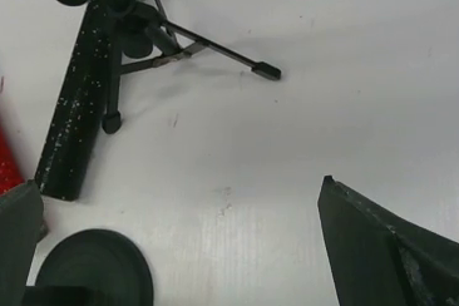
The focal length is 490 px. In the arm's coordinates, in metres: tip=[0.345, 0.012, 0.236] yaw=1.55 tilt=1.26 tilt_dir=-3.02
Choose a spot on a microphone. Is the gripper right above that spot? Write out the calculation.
Microphone: at (79, 108)
Where the gripper would land: (320, 259)
Offset right in the image ≈ -0.186 m
Offset up in the image ≈ 0.132 m
Image right, in the arm's axes = (cos(yaw), sin(yaw)) = (cos(1.55), sin(1.55)) = (0.021, 1.000)
Image up, in the arm's axes = (-sin(yaw), cos(yaw)) = (-1.000, 0.021)
Move = offset right · image right + offset up · image up = -0.186 · (0.021, 1.000) + 0.132 · (-1.000, 0.021) = (-0.136, -0.183) m
Target = tip + move = (0.345, 0.012) + (-0.136, -0.183) = (0.209, -0.171) m
Distance to move = √((-0.136)² + (-0.183)²) = 0.228 m
Lined up (within 0.02 m)? 0.228 ≥ 0.02, so no
